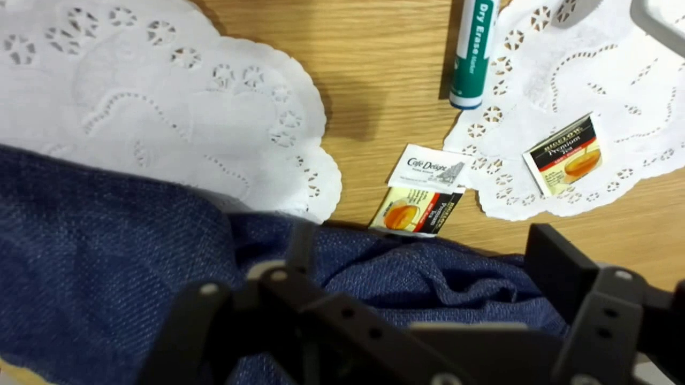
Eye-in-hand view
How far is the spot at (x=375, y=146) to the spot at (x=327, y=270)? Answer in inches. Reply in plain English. I get 4.0 inches.
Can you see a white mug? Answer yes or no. no
